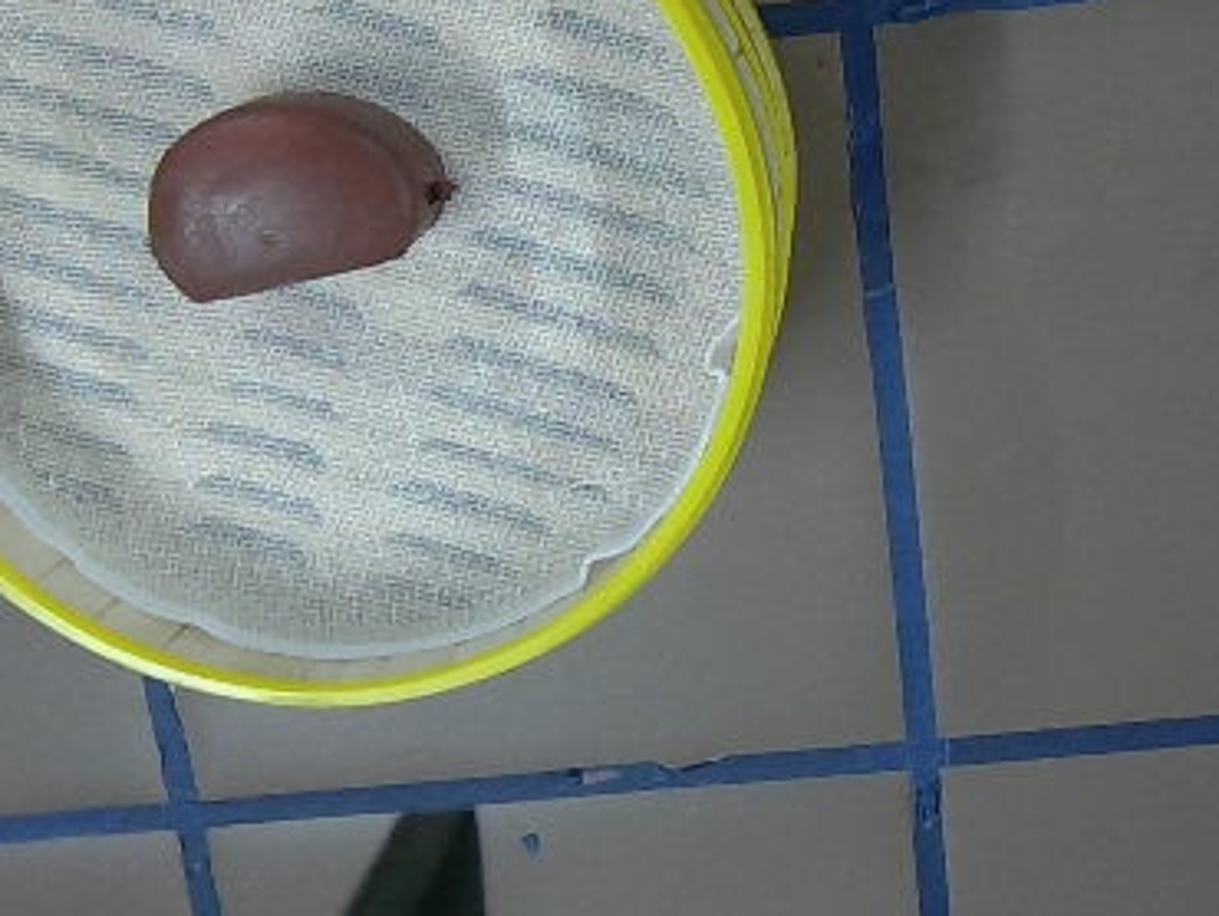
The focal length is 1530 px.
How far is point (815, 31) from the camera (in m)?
0.449
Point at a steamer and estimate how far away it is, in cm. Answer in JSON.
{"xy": [749, 149], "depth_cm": 33.6}
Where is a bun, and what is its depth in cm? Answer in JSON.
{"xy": [291, 199], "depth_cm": 35.1}
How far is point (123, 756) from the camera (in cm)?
50.6
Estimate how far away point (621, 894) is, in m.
0.511
